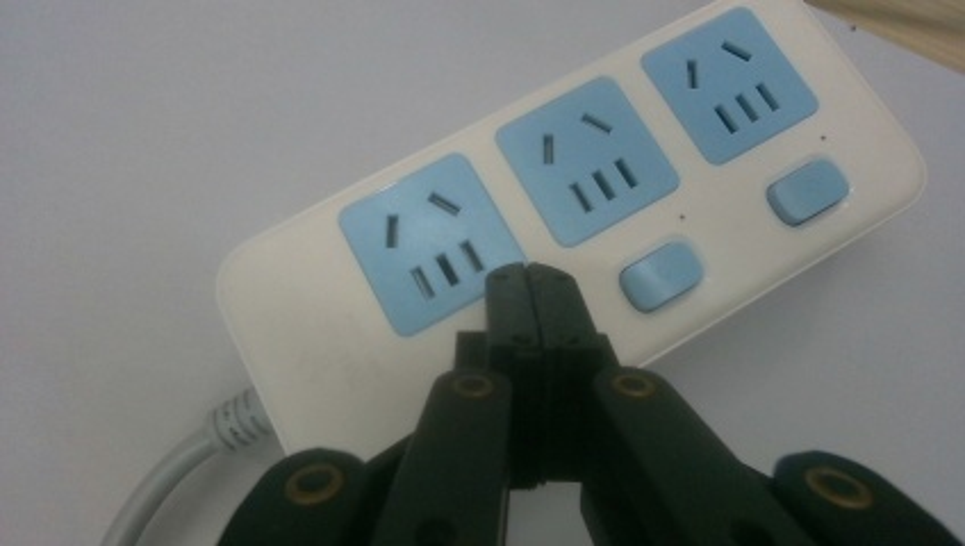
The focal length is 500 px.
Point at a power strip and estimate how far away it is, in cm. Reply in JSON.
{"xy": [570, 214], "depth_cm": 11.6}
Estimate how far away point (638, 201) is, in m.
0.117
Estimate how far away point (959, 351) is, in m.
0.139
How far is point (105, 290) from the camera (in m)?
0.142
